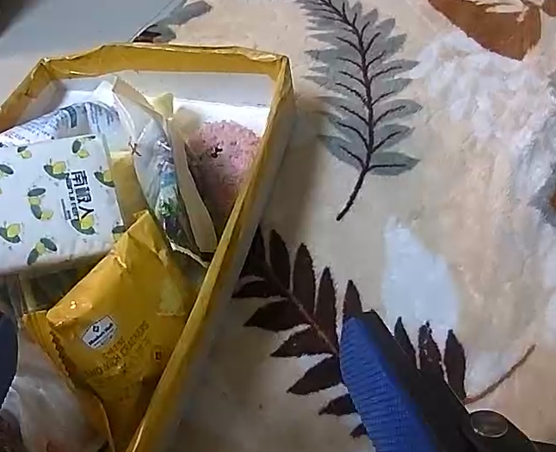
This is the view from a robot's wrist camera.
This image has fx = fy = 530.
State how much farther from the camera the leaf-print blanket at pixel column 505, row 145 is than the shallow yellow box at pixel column 247, row 205. (Unit: millimeters) Digits only.
42
Does the yellow snack bag at pixel column 126, row 324 fall at a range of less than 110 millimeters from the camera?
no
Between the lemon-print tissue pack at pixel column 37, row 205 and the yellow snack bag at pixel column 126, row 324, how far is it, in millimeters? Digits only.
61
I'd like the distance from the camera to the surface at column 109, row 55. (Unit: millimeters) Digits only.
315
Estimate how far from the lens the lemon-print tissue pack at pixel column 37, row 205 is. (Unit: millimeters) Digits only.
197
